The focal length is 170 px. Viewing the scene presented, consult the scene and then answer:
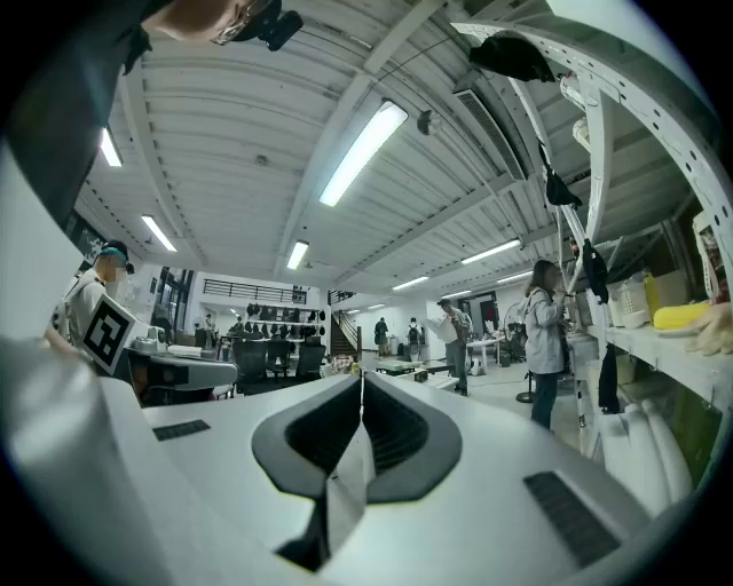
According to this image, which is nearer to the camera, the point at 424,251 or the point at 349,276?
the point at 424,251

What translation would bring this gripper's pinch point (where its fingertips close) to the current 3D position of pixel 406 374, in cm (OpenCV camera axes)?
(26.7, 50.1, 93.3)

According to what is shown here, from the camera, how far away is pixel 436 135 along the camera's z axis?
1275 mm

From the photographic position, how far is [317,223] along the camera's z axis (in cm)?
268.2

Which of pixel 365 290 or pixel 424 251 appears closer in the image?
pixel 424 251

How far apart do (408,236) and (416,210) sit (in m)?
0.583

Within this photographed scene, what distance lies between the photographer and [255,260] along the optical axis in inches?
147.40

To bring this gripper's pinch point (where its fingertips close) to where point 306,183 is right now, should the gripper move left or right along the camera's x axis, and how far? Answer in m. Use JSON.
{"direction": "left", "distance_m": 0.625}

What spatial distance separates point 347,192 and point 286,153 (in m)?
0.877

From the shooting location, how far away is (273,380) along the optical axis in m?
2.162

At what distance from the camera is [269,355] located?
3183 millimetres

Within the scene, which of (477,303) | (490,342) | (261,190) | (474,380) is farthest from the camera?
(477,303)

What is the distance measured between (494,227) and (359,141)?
2.905 meters

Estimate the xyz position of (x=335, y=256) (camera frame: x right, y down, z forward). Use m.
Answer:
(-0.710, -0.753, 3.892)

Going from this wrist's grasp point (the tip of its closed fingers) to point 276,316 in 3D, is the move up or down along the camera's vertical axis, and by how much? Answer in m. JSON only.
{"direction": "down", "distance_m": 0.571}

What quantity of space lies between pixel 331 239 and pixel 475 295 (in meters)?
4.563

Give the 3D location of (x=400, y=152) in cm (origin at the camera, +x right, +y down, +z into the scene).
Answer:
(35.8, -142.6, 150.5)

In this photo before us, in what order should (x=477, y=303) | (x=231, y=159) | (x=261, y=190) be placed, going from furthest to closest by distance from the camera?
(x=477, y=303)
(x=261, y=190)
(x=231, y=159)

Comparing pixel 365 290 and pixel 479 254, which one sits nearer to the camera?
pixel 479 254

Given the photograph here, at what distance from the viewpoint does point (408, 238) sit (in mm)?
2932

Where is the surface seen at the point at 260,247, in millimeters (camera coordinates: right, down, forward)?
(-2186, -871, 3216)

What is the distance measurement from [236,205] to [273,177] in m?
0.837

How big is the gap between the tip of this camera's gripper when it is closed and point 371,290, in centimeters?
477.3

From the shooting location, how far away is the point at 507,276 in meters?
4.060

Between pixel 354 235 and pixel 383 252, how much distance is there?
2.483ft

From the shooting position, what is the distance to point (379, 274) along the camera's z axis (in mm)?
4920

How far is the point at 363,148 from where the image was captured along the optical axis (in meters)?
1.129
